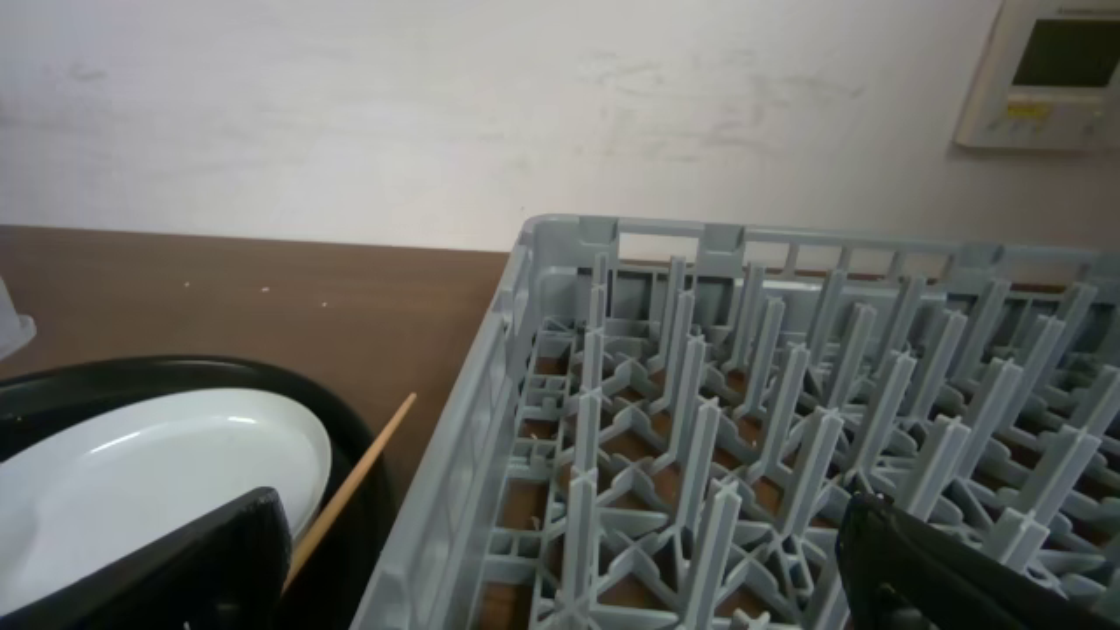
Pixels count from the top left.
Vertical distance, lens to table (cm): 25.4
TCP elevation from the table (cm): 17.7
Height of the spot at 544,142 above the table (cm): 11.9
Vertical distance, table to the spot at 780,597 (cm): 2.2
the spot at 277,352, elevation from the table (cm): 0.0
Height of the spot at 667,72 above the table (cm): 18.9
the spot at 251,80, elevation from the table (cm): 16.8
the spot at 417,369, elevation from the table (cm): 0.0
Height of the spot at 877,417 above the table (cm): 5.0
